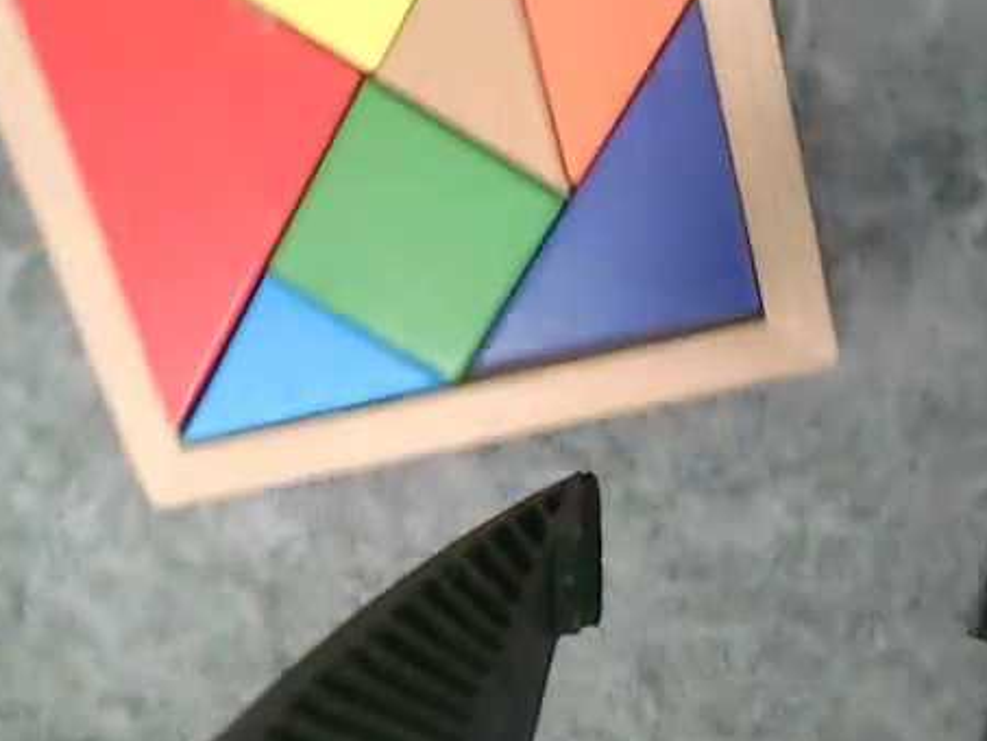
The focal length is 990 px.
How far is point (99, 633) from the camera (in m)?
0.197
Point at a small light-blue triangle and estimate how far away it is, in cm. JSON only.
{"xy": [299, 373], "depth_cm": 17.8}
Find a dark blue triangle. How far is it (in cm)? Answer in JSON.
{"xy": [637, 240], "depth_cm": 16.9}
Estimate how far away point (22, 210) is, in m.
0.178
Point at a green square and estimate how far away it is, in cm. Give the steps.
Pixel: (412, 227)
Endpoints: (316, 175), (508, 291)
Size in pixels = sqrt((508 - 316)^2 + (291 - 175)^2) = 224 px
Physical size: about 3.8 cm
Distance = focal length * physical size / size in pixels = 990 * 3.8 / 224 = 16.8 cm
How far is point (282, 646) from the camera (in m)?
0.195
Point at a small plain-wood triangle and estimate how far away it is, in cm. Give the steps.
Pixel: (476, 55)
Endpoints: (380, 67), (528, 30)
Size in pixels = sqrt((528 - 380)^2 + (67 - 30)^2) = 153 px
Physical size: about 2.6 cm
Distance = focal length * physical size / size in pixels = 990 * 2.6 / 153 = 16.8 cm
